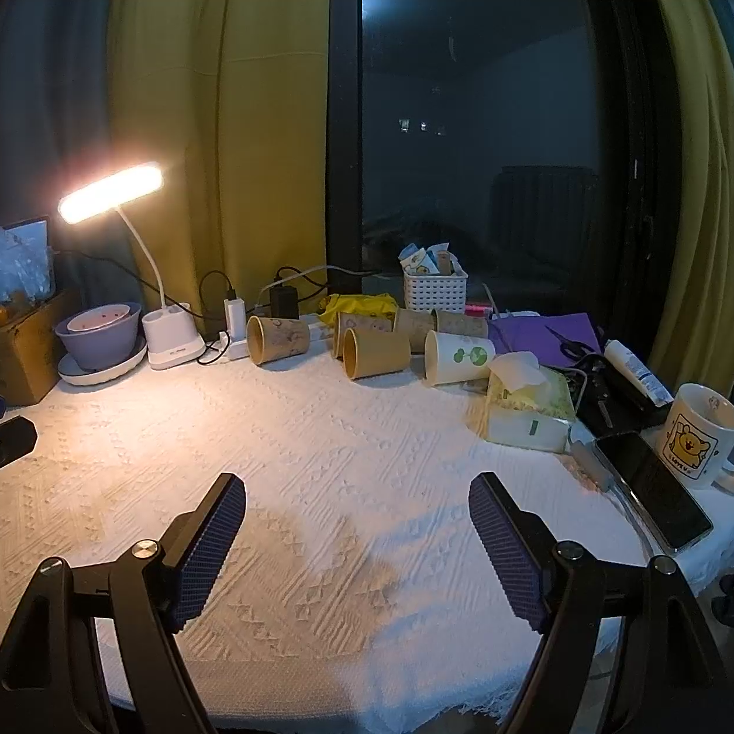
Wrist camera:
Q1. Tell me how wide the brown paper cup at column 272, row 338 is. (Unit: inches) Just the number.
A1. 2

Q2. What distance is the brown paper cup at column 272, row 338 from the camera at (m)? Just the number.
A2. 0.51

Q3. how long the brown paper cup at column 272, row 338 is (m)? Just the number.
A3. 0.10

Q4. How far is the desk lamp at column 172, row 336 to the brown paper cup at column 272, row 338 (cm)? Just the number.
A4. 20

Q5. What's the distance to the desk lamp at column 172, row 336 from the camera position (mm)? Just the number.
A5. 550

